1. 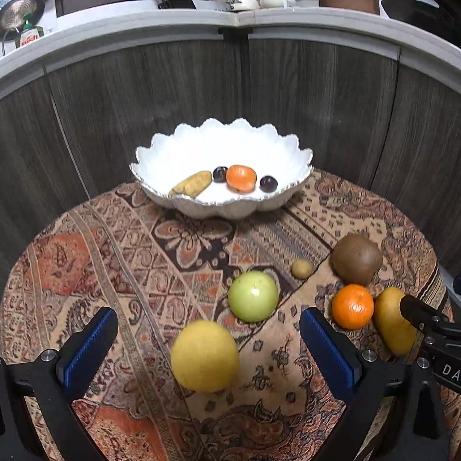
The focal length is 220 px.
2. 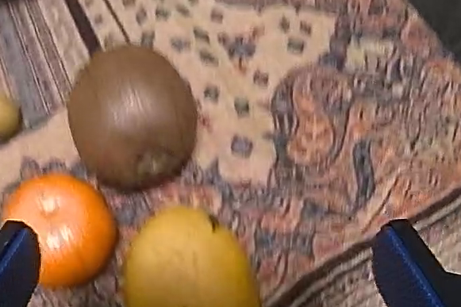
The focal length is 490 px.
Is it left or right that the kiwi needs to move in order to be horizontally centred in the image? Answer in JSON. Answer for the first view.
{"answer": "left"}
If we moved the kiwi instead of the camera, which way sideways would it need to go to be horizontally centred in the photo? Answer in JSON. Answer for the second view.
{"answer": "right"}
